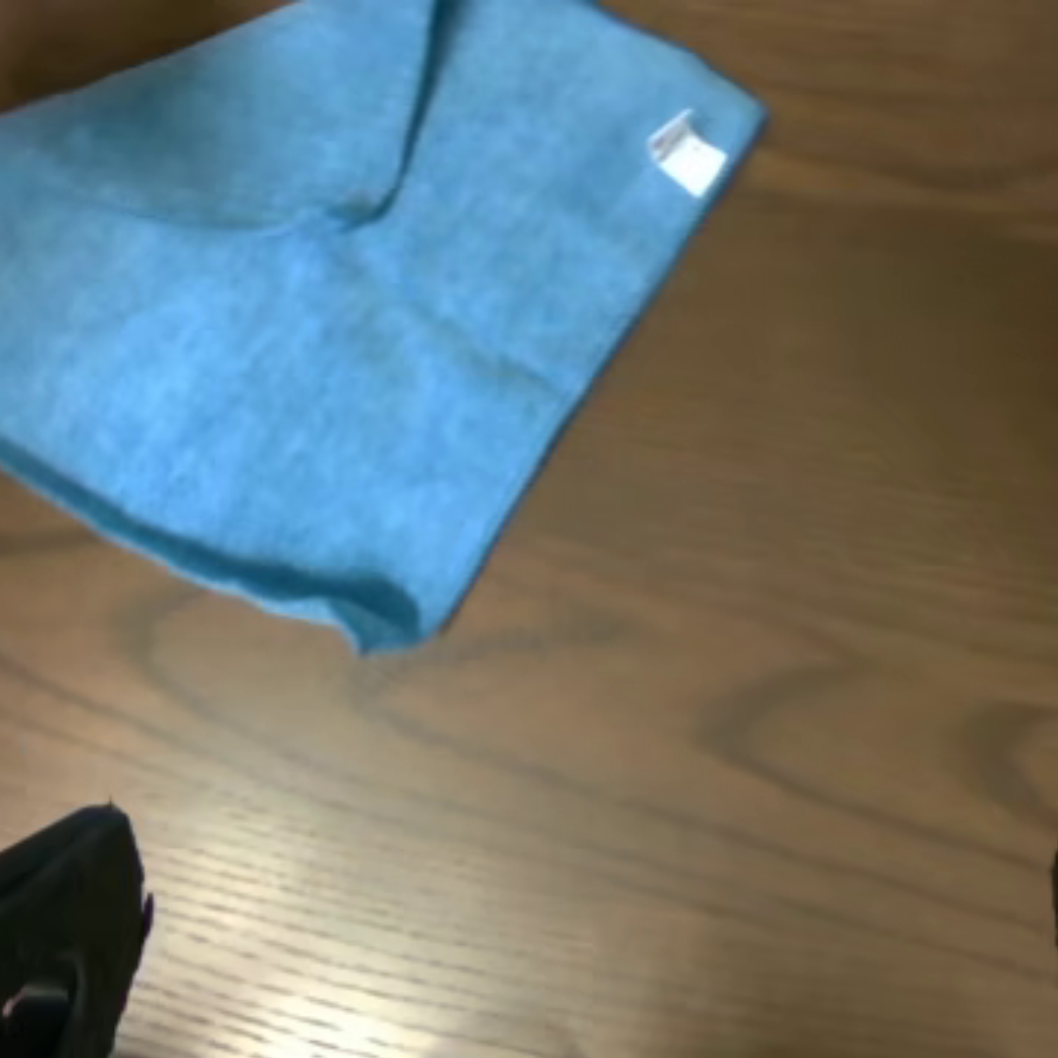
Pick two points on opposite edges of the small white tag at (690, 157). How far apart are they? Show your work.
Actual size ≈ 3.1 cm
Opposite edges: (666, 128), (712, 185)
Size in pixels = sqrt((712 - 666)^2 + (185 - 128)^2) = 73 px
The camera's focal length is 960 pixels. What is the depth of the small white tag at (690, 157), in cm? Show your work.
Distance = focal length * actual size / size in pixels = 960 * 3.1 / 73 = 40.8 cm
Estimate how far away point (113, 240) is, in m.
0.402
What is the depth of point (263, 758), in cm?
37.0
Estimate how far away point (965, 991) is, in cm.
33.7
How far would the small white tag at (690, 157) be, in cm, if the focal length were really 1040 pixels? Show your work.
Distance = focal length * actual size / size in pixels = 1040 * 3.1 / 73 = 44.2 cm
